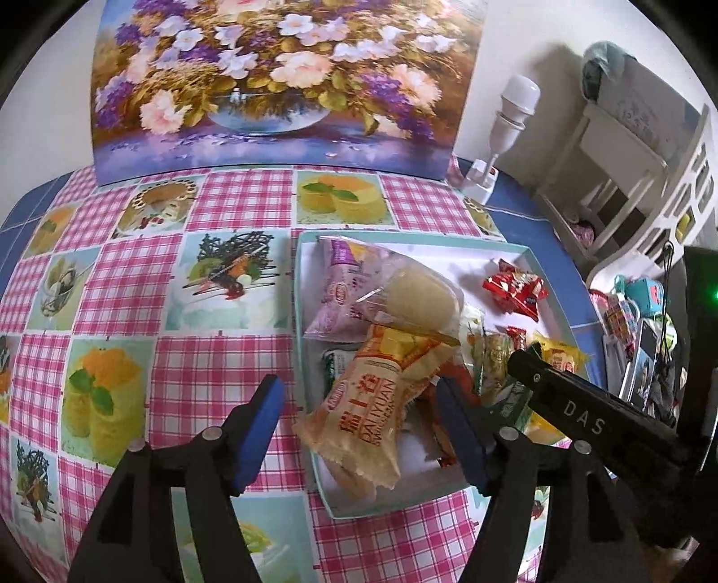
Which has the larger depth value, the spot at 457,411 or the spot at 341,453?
The spot at 341,453 is the farther one.
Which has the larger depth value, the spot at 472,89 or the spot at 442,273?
The spot at 472,89 is the farther one.
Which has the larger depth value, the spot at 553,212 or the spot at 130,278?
The spot at 553,212 is the farther one.
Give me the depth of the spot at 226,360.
Looks like 19.8 cm.
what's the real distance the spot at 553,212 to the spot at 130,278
That's roughly 74.8 cm.
